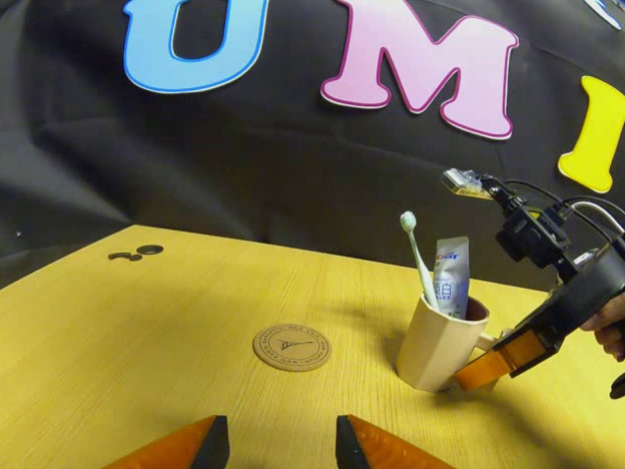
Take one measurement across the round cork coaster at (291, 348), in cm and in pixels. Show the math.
Real span: about 9.0 cm
Edge pixels: (253, 348), (331, 348)
Span in pixels = 331 - 253 = 78 px
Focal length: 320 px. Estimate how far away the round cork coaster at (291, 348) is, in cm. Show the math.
Distance from the camera = focal length * real span / span in pixels = 320 * 9.0 / 78 = 36.9 cm
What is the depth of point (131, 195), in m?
0.63
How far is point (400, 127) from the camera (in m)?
0.46
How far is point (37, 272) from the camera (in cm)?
44.3
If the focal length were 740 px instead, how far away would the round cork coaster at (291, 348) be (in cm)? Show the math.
Distance from the camera = focal length * real span / span in pixels = 740 * 9.0 / 78 = 85.4 cm
